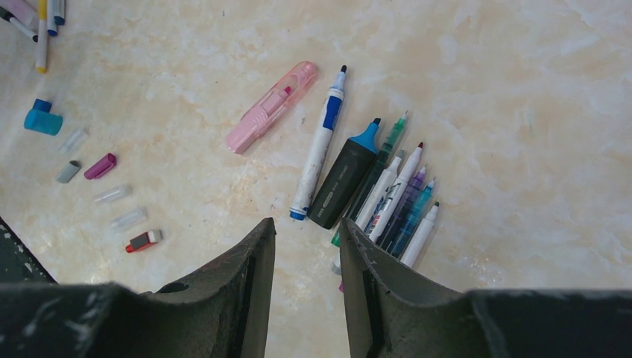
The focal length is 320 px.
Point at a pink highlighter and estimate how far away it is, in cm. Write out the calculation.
Location: (286, 92)
Opposite edges: (229, 148), (315, 65)
Span in the image = √((315 - 229)² + (148 - 65)²) = 120 px
Actual span ≈ 10.9 cm
Distance from the camera = focal length · actual span / span in the image = 320 · 10.9 / 120 = 29.1 cm
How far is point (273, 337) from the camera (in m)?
0.278
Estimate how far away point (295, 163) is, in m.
0.292
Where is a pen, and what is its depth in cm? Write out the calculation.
Location: (305, 188)
Opposite edges: (296, 218), (345, 66)
Span in the image = √((345 - 296)² + (218 - 66)²) = 160 px
Actual span ≈ 13.8 cm
Distance from the camera = focal length · actual span / span in the image = 320 · 13.8 / 160 = 27.6 cm
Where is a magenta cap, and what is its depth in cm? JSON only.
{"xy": [103, 165], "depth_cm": 35.8}
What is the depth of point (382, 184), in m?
0.253
